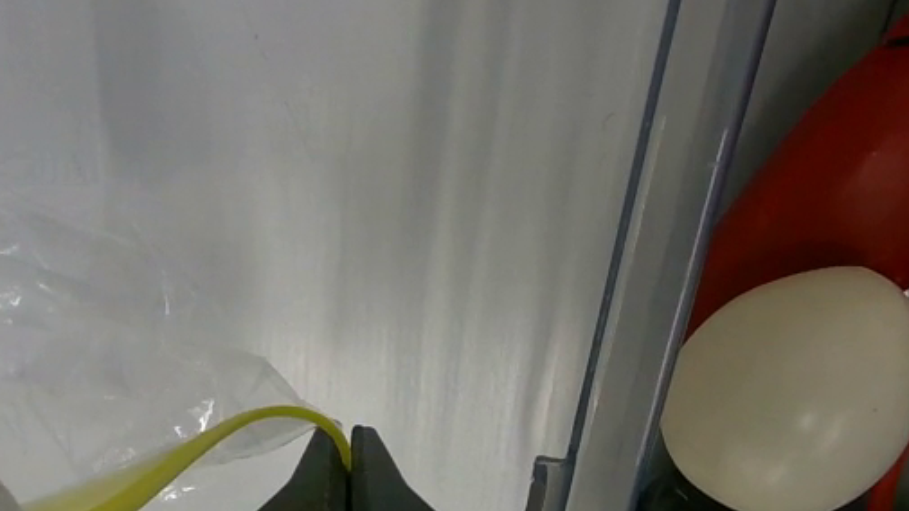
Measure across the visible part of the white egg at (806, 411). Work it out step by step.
Actual span ≈ 4.8 cm
Opposite edges: (747, 293), (850, 499)
Span in pixels = sqrt((850 - 747)^2 + (499 - 293)^2) = 230 px
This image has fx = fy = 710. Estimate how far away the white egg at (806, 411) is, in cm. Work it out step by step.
Depth = focal length * actual span / span in pixels = 710 * 4.8 / 230 = 14.8 cm
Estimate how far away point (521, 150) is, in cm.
19.1
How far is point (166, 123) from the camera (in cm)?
21.4
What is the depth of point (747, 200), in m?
0.162
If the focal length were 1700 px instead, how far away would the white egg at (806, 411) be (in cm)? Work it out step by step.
Depth = focal length * actual span / span in pixels = 1700 * 4.8 / 230 = 35.5 cm
